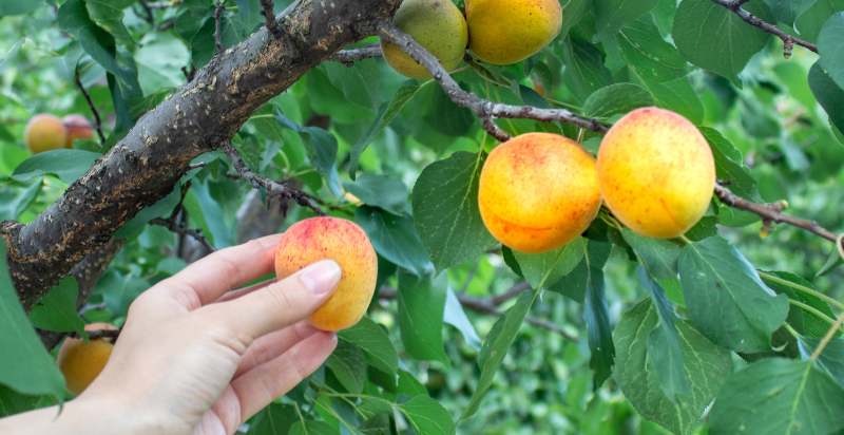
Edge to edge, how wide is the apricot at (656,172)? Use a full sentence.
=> A grasp on the apricot at (656,172) requires a jaw opening of about 2.0 inches.
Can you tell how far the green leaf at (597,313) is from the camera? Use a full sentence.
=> The z-distance from the camera to the green leaf at (597,313) is 28.3 inches.
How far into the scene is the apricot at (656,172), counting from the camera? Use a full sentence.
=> The apricot at (656,172) has a depth from the camera of 20.9 inches.
